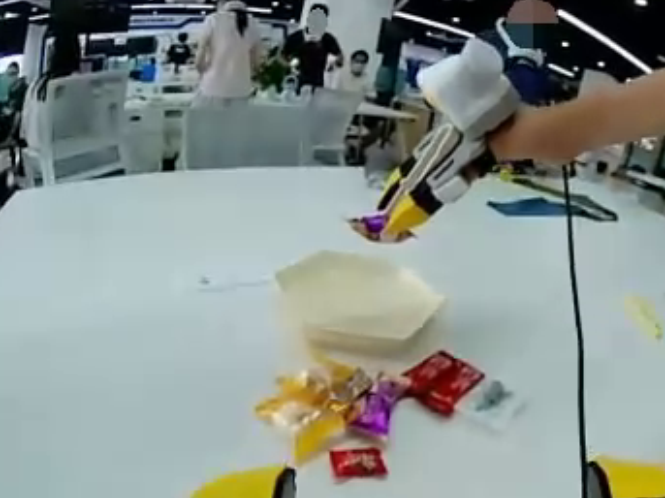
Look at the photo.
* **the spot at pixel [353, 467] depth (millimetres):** 298
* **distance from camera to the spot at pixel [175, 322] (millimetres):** 464
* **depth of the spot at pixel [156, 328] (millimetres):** 449
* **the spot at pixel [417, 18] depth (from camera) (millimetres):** 5549
